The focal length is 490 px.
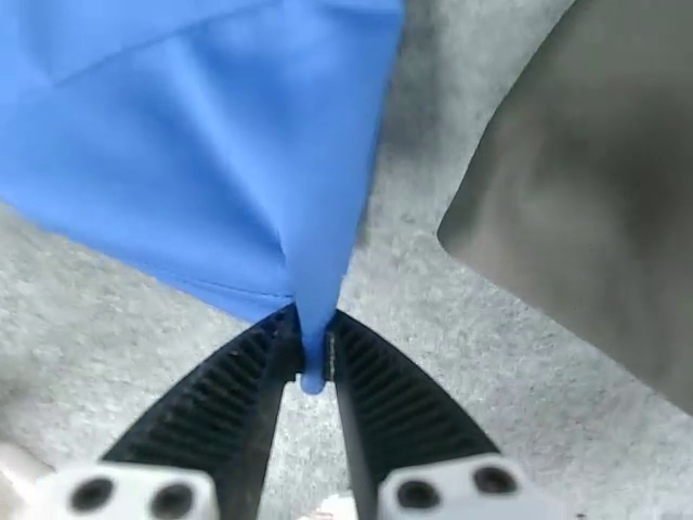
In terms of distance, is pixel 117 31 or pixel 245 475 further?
pixel 117 31

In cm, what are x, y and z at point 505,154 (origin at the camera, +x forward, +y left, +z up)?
(16.1, -5.4, 3.3)

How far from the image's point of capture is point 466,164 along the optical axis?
163 mm

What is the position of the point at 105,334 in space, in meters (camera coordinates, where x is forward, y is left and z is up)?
(0.216, 0.103, -0.035)

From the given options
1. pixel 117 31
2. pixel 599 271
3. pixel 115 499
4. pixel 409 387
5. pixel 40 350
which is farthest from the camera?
pixel 40 350

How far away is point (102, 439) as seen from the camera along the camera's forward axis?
10.25 inches

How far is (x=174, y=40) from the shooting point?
142 millimetres

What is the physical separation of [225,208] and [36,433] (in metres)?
0.189

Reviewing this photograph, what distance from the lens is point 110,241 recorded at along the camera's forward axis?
173 mm

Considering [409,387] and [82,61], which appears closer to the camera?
[409,387]

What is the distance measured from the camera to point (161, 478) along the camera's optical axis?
7.5 centimetres

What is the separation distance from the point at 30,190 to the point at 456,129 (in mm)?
141

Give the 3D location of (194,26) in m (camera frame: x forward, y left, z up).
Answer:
(0.139, 0.041, 0.064)

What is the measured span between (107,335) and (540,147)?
0.189 m

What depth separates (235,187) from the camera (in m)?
0.163

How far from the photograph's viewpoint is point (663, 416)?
233mm

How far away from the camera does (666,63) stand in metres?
0.142

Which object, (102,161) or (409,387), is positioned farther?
(102,161)

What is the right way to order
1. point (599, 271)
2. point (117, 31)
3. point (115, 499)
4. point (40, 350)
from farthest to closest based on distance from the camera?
point (40, 350), point (599, 271), point (117, 31), point (115, 499)

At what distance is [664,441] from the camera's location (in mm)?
243

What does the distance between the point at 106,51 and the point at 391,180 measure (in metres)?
0.095

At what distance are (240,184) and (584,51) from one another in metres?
0.111

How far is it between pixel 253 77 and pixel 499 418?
190mm
